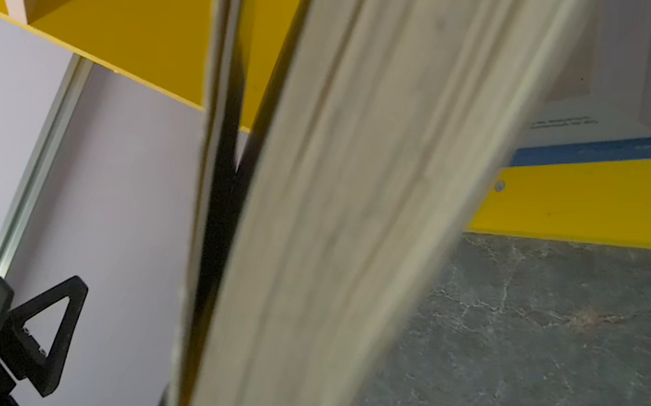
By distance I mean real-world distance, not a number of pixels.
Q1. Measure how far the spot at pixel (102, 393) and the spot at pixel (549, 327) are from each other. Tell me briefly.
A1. Somewhere around 58.5 cm.

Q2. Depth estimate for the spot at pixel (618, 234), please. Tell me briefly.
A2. 35.4 cm or so.

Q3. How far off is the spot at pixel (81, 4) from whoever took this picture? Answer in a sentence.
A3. The depth is 28.3 cm.

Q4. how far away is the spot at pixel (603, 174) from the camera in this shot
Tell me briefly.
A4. Roughly 37.1 cm.

